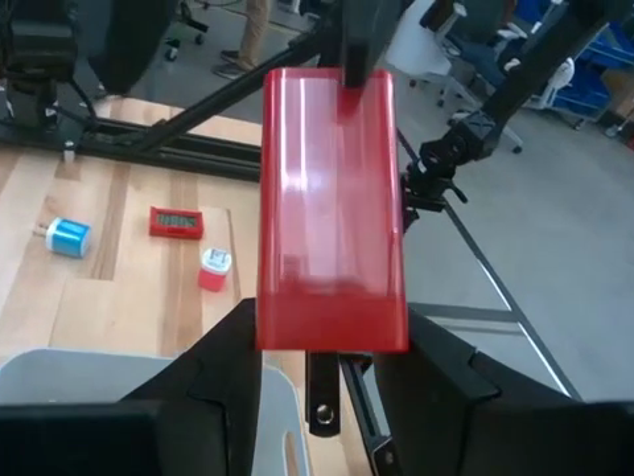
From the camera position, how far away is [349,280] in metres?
0.074

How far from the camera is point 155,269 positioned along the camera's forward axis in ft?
1.477

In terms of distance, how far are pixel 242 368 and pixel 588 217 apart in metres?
3.911

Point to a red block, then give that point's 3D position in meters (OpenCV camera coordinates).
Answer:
(333, 217), at (0.003, -0.004, 0.075)

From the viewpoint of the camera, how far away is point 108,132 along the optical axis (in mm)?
594

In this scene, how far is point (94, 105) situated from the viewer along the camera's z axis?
64.3cm

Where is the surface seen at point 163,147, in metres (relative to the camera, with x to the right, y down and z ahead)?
(-0.223, -0.131, 0.605)

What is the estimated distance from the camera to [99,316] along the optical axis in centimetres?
38.4

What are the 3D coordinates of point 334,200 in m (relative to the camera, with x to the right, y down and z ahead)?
(0.003, -0.007, 0.076)

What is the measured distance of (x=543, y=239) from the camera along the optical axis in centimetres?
285.4

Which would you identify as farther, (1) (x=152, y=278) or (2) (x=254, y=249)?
(2) (x=254, y=249)

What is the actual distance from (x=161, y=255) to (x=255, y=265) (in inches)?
4.30

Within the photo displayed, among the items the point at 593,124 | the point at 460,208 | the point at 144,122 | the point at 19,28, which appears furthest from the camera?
the point at 593,124

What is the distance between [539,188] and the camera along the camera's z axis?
11.567 feet

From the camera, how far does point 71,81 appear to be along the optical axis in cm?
51.8

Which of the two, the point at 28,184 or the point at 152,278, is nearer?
the point at 152,278

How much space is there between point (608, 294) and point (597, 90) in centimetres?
291.1

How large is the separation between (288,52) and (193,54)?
3061 millimetres
